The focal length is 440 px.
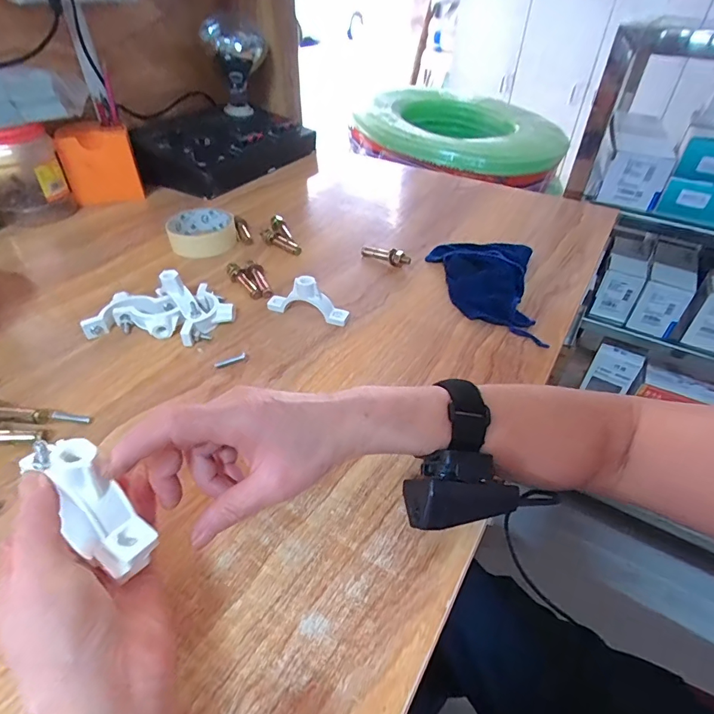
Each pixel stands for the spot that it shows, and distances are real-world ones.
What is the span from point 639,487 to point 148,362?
411 millimetres

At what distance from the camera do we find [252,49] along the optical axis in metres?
0.835

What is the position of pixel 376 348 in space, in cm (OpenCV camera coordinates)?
(2.0, -0.8, 42.9)

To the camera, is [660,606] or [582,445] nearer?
[582,445]

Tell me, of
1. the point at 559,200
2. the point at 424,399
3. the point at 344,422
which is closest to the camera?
the point at 344,422

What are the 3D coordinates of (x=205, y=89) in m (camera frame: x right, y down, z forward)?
(-0.325, -0.575, 0.936)

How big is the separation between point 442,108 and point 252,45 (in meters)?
0.603

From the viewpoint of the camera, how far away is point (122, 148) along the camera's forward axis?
66.2 cm

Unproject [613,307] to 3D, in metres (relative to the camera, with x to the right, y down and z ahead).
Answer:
(0.484, -0.093, 0.824)

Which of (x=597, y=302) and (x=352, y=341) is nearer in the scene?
(x=352, y=341)

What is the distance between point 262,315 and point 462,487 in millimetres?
288

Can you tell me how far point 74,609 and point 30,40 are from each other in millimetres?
751

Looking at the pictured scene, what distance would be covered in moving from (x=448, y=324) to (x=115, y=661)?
375 mm

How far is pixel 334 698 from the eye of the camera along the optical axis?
0.222 meters

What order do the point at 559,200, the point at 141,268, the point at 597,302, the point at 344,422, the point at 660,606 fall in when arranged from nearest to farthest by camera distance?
the point at 344,422 → the point at 141,268 → the point at 559,200 → the point at 597,302 → the point at 660,606

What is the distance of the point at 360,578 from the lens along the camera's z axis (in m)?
0.267

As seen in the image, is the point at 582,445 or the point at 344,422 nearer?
the point at 344,422

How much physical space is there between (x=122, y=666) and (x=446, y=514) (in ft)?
0.570

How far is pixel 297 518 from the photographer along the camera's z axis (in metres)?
0.295

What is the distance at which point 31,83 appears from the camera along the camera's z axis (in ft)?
1.864

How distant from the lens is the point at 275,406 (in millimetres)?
236

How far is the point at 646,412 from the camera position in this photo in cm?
30.2

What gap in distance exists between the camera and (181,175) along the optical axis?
2.372 feet
